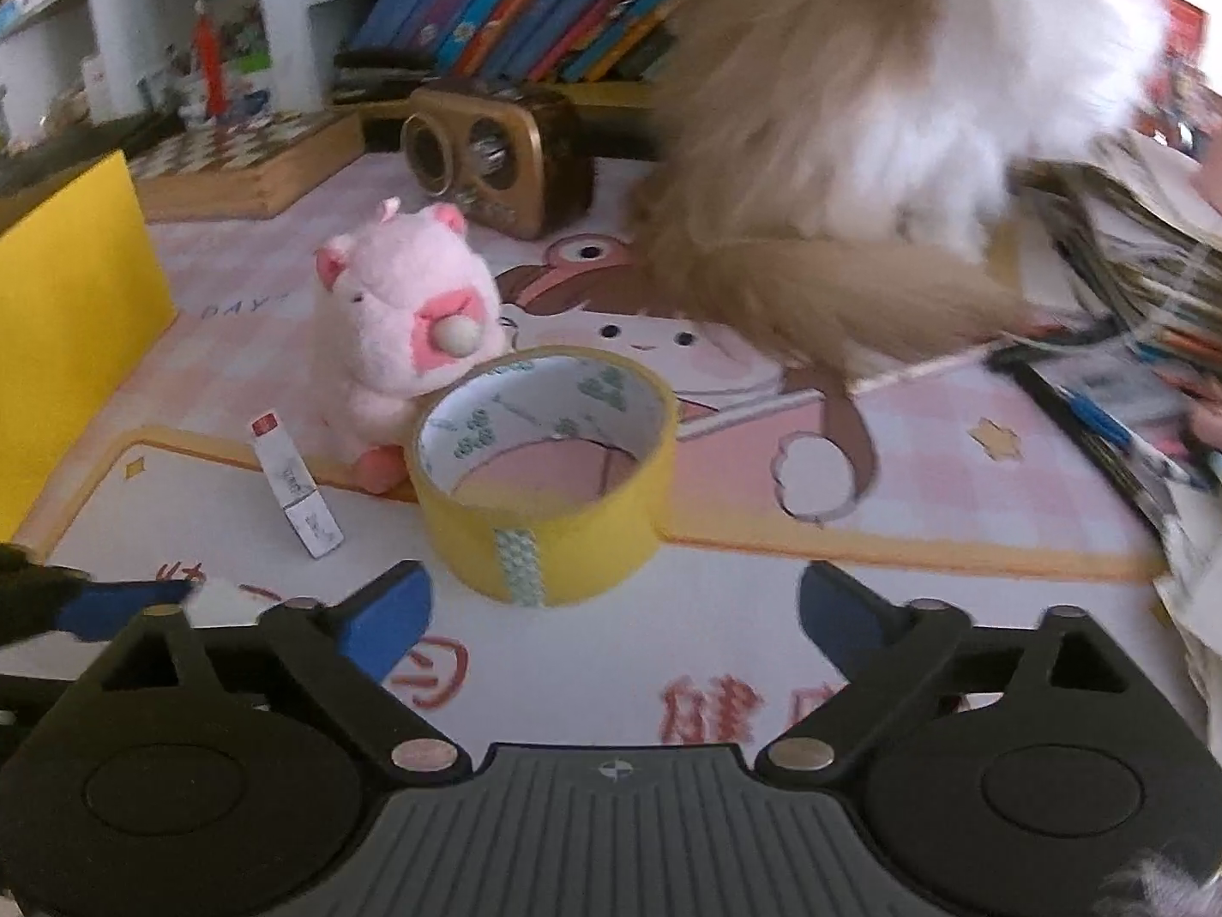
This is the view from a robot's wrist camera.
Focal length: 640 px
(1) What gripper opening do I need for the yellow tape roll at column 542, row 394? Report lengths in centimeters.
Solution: I'd put it at 8.1 cm.
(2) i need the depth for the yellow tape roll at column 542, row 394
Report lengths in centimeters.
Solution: Close to 23.6 cm.
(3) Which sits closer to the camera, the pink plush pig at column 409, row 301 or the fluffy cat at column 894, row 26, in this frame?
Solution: The pink plush pig.
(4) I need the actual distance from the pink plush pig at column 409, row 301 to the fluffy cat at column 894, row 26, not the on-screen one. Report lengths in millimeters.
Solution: Straight line: 250 mm.
